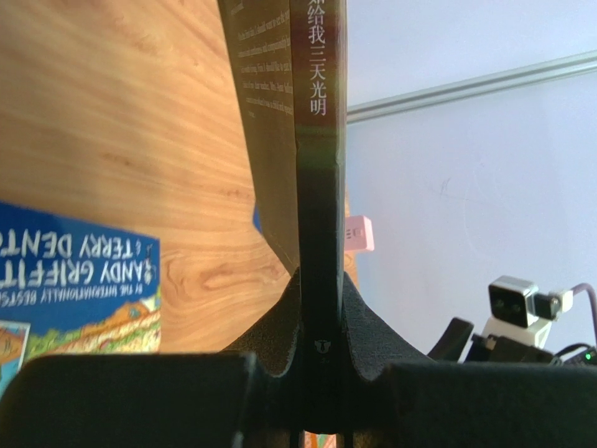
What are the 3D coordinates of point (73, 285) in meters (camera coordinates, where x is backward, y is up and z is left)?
(-0.191, -0.028, 0.103)

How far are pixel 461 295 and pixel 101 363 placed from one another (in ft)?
2.80

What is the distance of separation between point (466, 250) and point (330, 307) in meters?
0.79

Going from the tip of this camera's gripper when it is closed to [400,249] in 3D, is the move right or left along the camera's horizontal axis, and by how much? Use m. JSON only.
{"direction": "right", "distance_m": 0.208}

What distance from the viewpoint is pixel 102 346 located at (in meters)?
0.20

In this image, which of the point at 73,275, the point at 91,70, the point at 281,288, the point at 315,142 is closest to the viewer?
the point at 315,142

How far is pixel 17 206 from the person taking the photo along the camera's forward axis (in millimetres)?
169

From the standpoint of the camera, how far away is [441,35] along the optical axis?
69.1 centimetres

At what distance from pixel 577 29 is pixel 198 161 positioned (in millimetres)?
729

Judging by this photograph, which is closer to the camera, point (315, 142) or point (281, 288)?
point (315, 142)

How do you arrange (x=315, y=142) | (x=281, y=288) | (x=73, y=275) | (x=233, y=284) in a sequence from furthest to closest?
(x=281, y=288) > (x=233, y=284) > (x=73, y=275) > (x=315, y=142)

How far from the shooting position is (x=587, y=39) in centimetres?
70.4

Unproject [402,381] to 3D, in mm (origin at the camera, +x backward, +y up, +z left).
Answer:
(-32, -13, -9)

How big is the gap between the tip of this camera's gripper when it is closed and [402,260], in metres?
0.73

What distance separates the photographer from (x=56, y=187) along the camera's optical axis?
0.22 meters

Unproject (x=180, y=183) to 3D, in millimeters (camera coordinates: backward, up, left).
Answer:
(-319, 31, 91)

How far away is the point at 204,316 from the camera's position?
1.060 feet

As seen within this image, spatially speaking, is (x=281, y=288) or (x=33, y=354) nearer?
(x=33, y=354)

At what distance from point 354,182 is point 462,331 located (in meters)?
0.54

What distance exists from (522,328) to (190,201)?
0.33 m

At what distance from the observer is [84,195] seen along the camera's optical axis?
23.6 cm

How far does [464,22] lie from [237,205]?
53.7cm

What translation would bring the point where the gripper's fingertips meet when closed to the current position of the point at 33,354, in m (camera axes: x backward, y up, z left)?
(-0.020, -0.032, 0.116)

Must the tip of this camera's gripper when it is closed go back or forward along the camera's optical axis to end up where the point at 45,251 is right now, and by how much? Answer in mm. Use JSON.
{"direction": "forward", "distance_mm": 31}

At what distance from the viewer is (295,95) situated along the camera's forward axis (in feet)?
0.25

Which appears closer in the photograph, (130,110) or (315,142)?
(315,142)

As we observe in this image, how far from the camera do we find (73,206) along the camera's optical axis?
227mm
